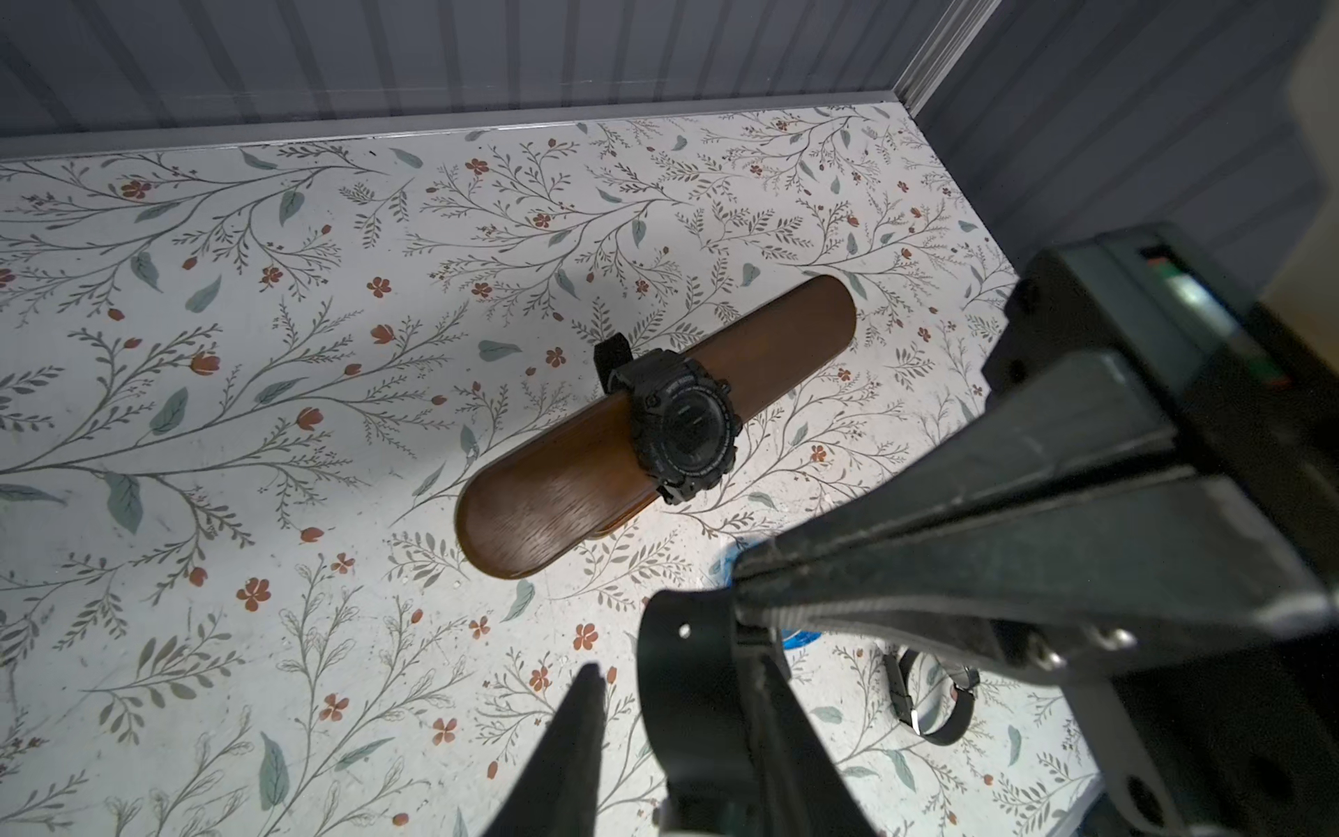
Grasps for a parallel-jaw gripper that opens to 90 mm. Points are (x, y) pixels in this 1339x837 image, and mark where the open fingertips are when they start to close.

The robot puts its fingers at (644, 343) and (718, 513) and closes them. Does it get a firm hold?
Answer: Yes

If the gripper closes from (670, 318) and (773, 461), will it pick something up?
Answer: Yes

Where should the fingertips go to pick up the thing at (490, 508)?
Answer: [[651, 342], [746, 481]]

